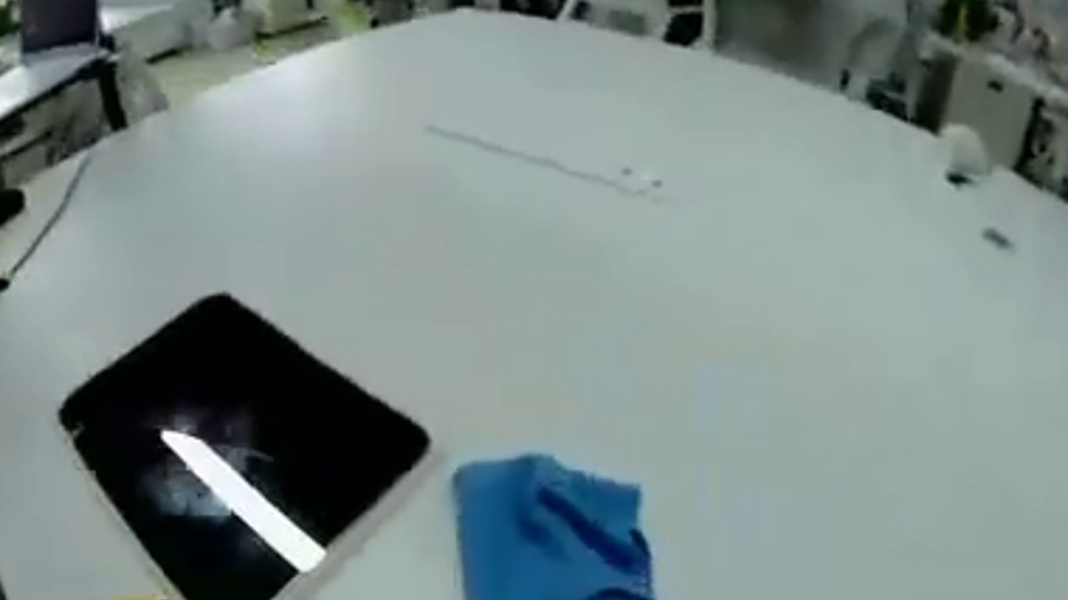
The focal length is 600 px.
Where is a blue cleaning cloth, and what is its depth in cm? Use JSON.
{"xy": [553, 545], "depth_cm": 26.0}
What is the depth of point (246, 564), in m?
0.262
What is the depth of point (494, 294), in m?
0.425
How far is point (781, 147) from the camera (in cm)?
65.0
